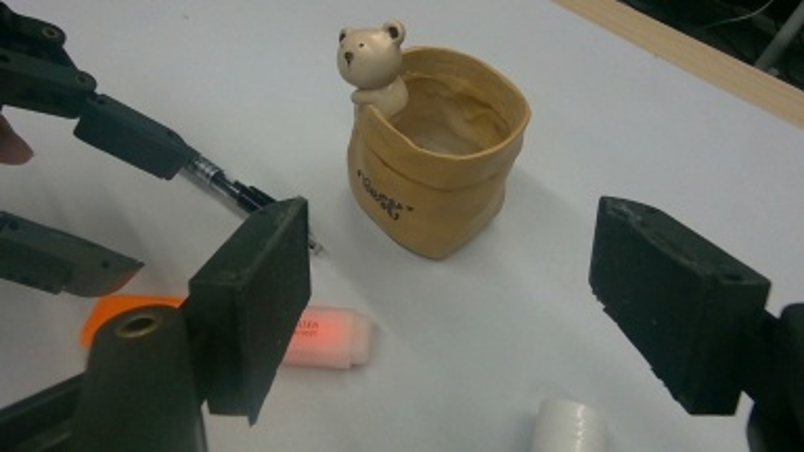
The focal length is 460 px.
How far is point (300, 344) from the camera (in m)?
0.189
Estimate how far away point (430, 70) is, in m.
0.226
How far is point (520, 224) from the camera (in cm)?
25.3
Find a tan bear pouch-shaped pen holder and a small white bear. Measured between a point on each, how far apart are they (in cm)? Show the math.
Tan bear pouch-shaped pen holder: pixel (434, 155), depth ≈ 17.7 cm
Small white bear: pixel (369, 55), depth ≈ 17.8 cm
Difference in the image plane ≈ 4.7 cm
Depth difference = 17.8 - 17.7 = 0.1 cm
Total distance = √(difference in the image plane² + depth difference²) = √(4.7² + 0.1²) = 4.7 cm
